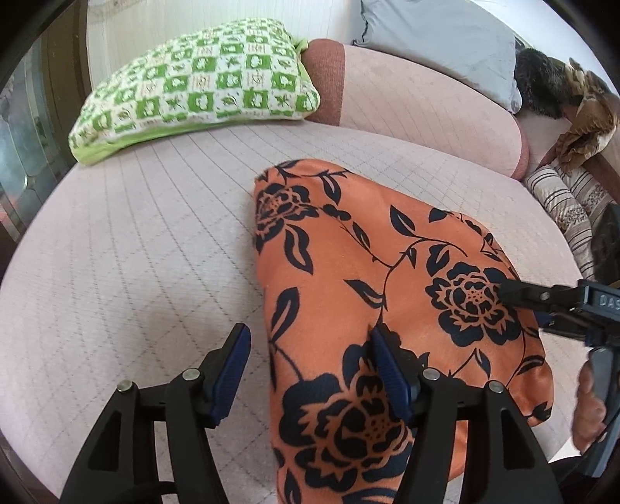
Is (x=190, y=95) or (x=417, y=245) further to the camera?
(x=190, y=95)

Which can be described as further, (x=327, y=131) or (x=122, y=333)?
(x=327, y=131)

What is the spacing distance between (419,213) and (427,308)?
0.290 ft

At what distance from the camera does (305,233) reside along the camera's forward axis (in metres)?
0.15

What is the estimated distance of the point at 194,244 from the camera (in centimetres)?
22.1

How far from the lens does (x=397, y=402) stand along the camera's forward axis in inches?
2.84

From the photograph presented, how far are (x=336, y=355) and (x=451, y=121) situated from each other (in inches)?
26.40

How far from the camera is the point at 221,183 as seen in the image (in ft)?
0.93

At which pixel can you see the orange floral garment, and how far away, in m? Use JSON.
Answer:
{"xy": [388, 310], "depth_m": 0.142}

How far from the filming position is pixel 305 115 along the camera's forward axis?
40.0 centimetres

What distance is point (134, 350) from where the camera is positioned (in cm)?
14.7

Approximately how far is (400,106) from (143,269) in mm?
608

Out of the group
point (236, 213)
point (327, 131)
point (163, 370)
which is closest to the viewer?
point (163, 370)

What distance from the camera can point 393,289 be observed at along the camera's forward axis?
15.2cm

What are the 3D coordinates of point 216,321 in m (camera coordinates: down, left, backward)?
(0.045, 0.075, -0.177)

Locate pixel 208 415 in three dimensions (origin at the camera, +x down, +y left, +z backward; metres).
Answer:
(0.048, 0.032, -0.060)

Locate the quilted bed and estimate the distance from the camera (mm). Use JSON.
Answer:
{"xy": [136, 252], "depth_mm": 205}

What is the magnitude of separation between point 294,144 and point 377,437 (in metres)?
0.41

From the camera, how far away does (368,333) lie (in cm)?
11.5
